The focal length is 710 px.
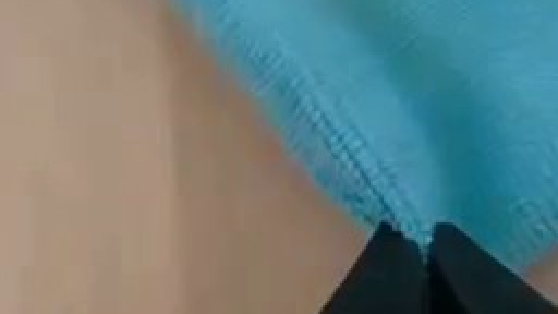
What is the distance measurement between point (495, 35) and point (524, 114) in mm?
16

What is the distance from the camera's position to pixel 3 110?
157 millimetres

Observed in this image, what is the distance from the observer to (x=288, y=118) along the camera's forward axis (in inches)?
5.19

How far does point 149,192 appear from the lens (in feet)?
0.464

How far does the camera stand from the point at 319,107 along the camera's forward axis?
128mm

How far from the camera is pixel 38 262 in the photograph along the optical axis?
14.5 centimetres

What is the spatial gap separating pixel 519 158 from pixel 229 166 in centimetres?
5.4

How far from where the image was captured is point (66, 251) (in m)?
0.144

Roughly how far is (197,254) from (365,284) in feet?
0.201

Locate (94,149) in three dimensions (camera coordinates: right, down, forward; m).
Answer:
(-0.036, -0.002, 0.148)

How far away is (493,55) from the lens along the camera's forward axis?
12.3 cm

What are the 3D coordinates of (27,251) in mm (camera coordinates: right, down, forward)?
(-49, 18, 146)

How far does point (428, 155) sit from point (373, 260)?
41mm

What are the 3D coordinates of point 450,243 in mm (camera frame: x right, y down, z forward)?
(23, 11, 91)

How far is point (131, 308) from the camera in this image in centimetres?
13.6

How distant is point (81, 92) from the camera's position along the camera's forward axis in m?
0.152

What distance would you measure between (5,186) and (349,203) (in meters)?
0.073
